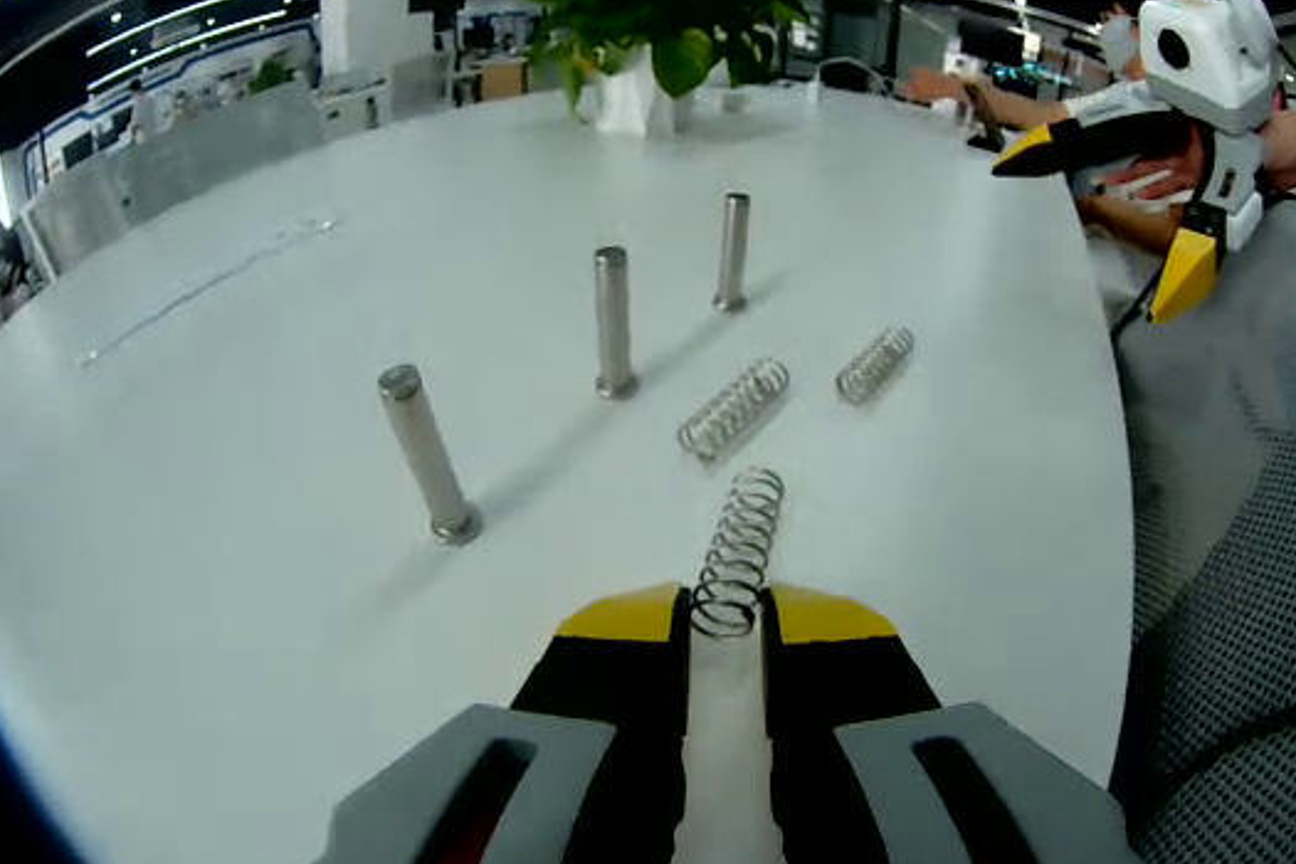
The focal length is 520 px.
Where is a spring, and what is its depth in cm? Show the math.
Pixel: (731, 576)
Edges: (709, 546), (767, 559)
Apparent span = √((767 − 709)² + (559 − 546)²) = 59 px
True span ≈ 1.7 cm
Distance from the camera = focal length × true span ÷ apparent span = 520 × 1.7 ÷ 59 = 15.0 cm
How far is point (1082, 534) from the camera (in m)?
0.150
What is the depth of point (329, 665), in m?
0.096
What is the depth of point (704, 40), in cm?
52.7
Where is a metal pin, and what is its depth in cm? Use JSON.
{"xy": [452, 514], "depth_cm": 13.4}
